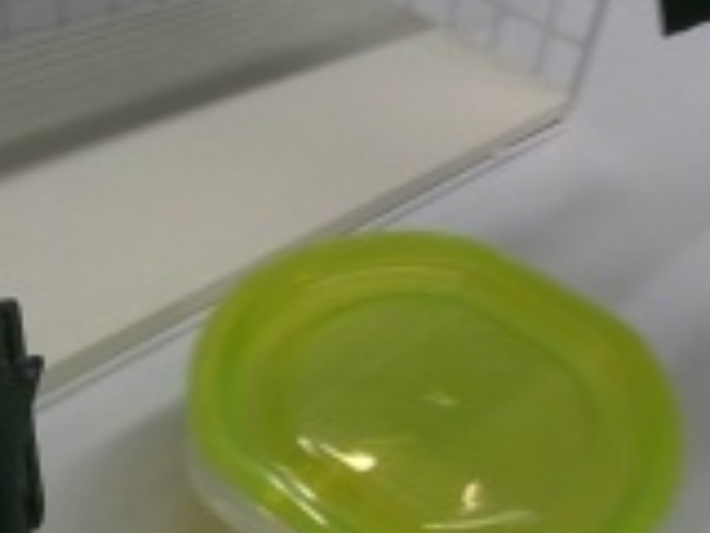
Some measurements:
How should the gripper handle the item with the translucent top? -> Grip gently by opposite sides.
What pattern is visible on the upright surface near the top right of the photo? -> It bears a grid pattern of thin, darker lines.
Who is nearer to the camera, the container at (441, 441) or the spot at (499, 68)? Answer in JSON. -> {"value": "container at (441, 441)"}
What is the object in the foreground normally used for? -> It is normally used for storing food or other small items.
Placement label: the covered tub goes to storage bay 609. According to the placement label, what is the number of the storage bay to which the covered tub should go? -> The covered tub should go to storage bay 609.
